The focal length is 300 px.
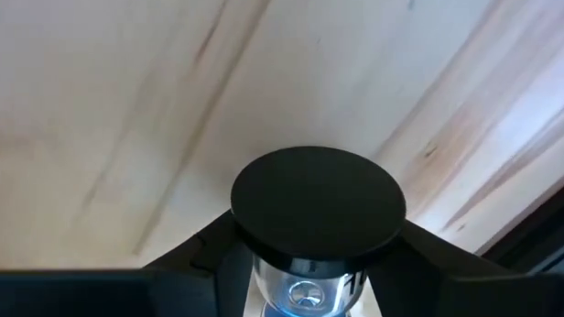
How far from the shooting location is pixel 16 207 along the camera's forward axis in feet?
0.289

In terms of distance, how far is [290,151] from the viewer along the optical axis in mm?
99

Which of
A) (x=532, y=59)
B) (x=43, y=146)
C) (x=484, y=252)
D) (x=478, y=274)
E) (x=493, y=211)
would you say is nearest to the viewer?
(x=478, y=274)

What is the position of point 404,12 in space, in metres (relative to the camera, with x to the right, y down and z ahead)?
(0.035, -0.042, 0.085)

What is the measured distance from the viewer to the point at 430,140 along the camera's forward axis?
0.114m

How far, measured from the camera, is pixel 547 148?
13.4 centimetres

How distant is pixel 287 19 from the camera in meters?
0.078

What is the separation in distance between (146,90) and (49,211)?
0.052 metres

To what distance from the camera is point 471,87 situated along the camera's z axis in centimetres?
10.6

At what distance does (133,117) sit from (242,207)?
0.039m

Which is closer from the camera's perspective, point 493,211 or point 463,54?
point 463,54

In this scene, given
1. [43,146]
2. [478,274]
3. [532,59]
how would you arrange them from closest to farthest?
[478,274] → [43,146] → [532,59]

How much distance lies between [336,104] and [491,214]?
4.59 inches

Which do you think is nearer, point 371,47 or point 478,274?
point 478,274

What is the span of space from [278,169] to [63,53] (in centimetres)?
6.3

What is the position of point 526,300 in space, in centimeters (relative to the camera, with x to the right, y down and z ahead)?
(3.4, 1.9, 4.1)

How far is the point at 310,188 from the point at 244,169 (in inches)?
0.82

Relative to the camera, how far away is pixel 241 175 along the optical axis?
8.9 centimetres

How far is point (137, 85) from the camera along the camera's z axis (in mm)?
78

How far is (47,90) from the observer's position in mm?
73

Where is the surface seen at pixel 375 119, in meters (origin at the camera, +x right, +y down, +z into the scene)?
(0.032, -0.013, 0.103)

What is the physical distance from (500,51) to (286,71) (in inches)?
2.92

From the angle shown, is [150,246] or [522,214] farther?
[522,214]
